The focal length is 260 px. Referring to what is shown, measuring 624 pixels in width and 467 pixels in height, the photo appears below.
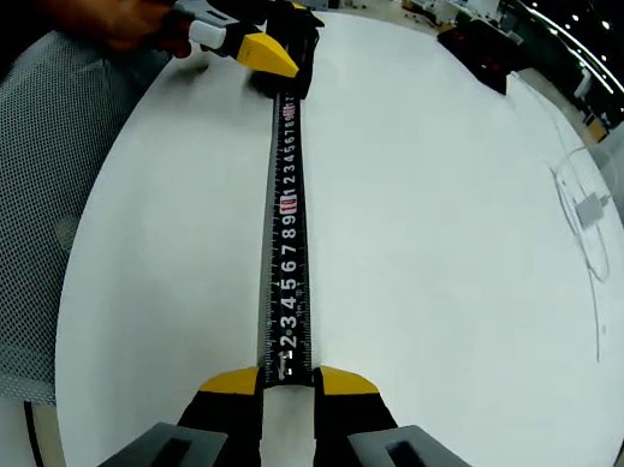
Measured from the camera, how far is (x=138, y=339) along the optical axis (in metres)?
0.117

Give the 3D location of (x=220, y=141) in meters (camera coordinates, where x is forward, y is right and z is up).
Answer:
(0.189, -0.073, 0.076)

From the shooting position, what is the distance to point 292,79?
0.669 feet

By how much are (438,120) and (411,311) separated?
0.207 meters

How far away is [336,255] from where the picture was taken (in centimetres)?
15.5

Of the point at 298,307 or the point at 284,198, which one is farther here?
the point at 284,198

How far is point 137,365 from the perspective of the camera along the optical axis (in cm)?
11.0

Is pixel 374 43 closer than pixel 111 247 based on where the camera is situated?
No

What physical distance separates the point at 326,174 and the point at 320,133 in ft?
0.148

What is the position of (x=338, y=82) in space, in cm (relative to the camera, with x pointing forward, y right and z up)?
(24.4, 3.2, 16.6)

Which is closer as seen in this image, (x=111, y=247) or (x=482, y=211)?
(x=111, y=247)

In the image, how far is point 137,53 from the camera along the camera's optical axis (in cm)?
21.8

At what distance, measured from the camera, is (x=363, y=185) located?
18.1 centimetres

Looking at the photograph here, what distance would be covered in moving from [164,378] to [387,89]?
330 mm

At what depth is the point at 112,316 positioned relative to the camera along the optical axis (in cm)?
11.9

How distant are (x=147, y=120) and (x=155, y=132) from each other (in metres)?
0.030

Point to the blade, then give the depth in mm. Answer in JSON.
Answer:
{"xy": [289, 237], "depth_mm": 134}

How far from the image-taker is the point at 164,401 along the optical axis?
10.4 cm
